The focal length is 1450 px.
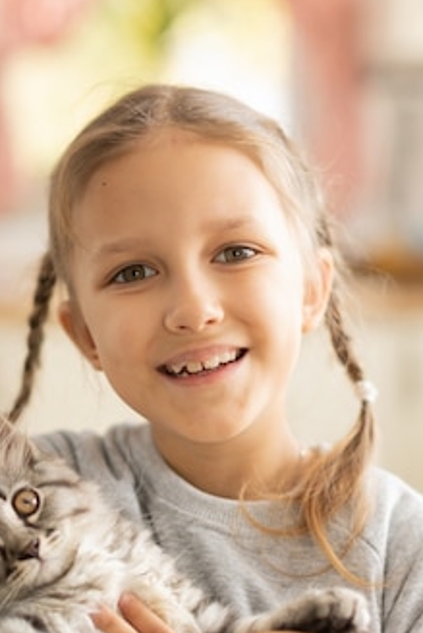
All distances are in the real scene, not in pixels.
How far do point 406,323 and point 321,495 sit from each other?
2.38 metres

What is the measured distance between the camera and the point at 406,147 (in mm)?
4353

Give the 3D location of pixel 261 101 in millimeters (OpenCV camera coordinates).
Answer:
(146, -628, 4291)

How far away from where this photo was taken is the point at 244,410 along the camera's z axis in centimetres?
114

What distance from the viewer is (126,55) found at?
4.24m

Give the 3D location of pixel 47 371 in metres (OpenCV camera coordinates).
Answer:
(-0.33, 0.11, 2.95)

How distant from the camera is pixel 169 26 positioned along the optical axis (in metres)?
4.24

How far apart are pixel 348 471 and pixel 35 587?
0.91 feet

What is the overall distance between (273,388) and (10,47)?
301 cm

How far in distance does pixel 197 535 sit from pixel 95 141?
1.09ft

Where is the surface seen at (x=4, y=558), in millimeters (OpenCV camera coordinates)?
(-157, 185, 1095)

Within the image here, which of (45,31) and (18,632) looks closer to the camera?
(18,632)

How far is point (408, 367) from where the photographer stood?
3.54 metres

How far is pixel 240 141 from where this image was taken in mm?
1181

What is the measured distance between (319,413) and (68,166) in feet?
2.94

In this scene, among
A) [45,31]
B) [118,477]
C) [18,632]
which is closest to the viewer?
[18,632]

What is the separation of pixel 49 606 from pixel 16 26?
3.14m

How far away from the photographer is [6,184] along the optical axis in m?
4.08

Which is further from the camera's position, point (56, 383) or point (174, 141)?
point (56, 383)

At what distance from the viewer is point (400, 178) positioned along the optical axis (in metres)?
4.35

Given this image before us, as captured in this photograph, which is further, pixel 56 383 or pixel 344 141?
pixel 344 141

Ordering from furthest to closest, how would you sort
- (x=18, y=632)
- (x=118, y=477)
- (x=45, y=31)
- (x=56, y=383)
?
(x=45, y=31) > (x=56, y=383) > (x=118, y=477) > (x=18, y=632)

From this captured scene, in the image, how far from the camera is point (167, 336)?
1127mm
